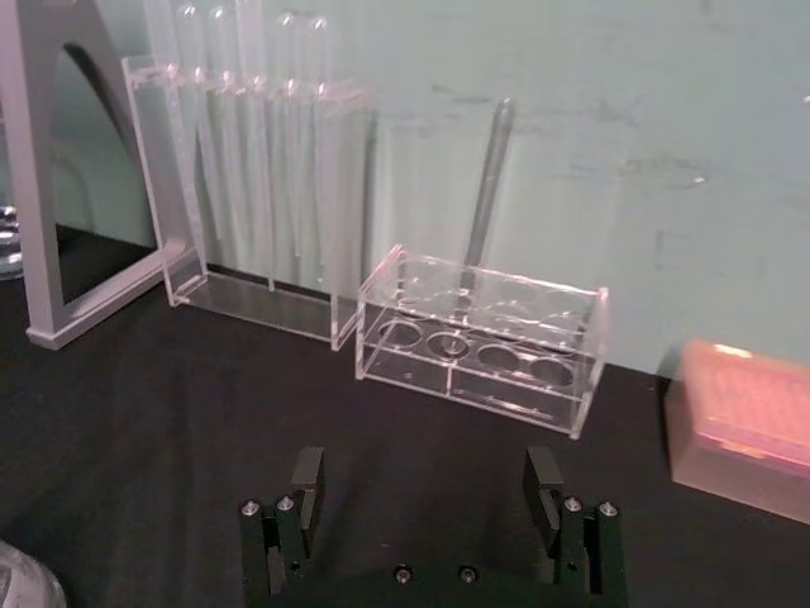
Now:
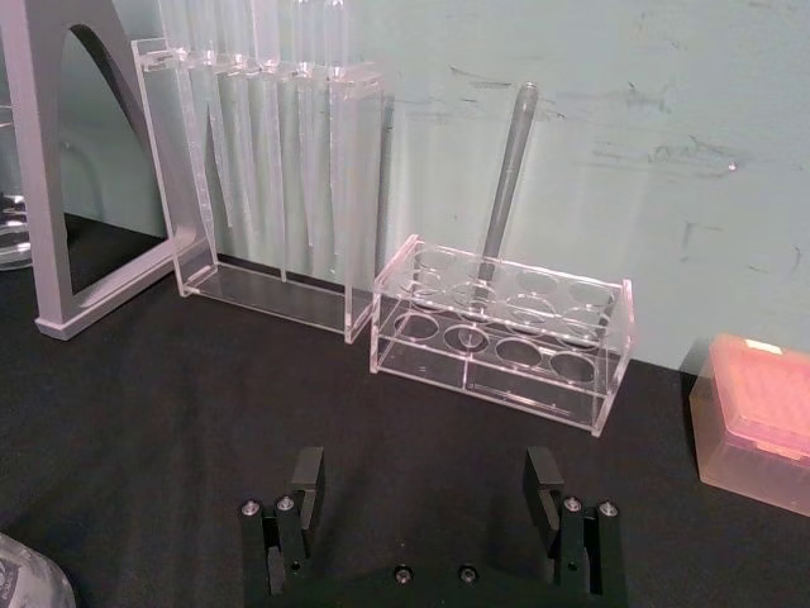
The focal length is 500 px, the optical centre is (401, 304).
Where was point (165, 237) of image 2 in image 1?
[154, 247]
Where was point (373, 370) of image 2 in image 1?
[359, 377]
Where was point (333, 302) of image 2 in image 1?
[320, 310]
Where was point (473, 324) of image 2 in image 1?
[456, 332]
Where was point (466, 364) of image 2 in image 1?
[449, 370]
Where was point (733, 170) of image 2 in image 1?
[699, 182]
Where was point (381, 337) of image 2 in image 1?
[366, 345]
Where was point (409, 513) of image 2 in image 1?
[392, 514]
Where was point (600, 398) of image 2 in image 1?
[578, 402]
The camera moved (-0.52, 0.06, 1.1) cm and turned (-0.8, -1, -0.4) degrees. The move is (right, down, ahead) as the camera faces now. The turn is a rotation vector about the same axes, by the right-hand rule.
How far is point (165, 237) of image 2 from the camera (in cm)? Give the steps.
In image 1: (154, 247)
Lens distortion: small
Corrected for the turn = (154, 247) rotated by (0.8, 1, 0.4) degrees = (165, 239)
Shift in y = 239 - 237 = 2 px, too small to triangulate
Depth by eye: about 49.4 cm
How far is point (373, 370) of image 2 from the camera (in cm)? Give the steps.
In image 1: (359, 377)
Lens distortion: small
Corrected for the turn = (359, 377) rotated by (0.8, 1, 0.4) degrees = (367, 370)
Shift in x = 367 - 373 = -6 px, too small to triangulate
Depth by eye: about 34.5 cm
